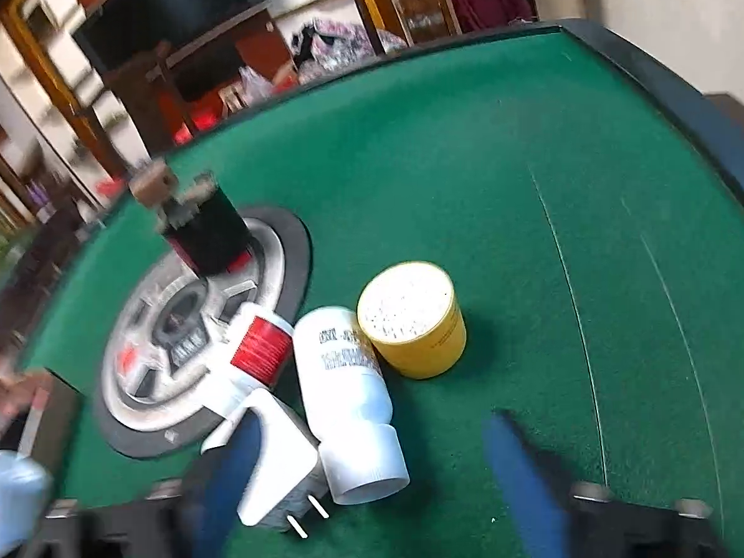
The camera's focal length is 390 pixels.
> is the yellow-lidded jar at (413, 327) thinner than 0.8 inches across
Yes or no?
No
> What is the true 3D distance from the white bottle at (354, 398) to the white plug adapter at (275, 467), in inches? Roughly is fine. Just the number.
2
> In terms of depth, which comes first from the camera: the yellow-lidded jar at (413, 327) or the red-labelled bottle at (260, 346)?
yellow-lidded jar
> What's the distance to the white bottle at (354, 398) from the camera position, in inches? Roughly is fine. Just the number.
6
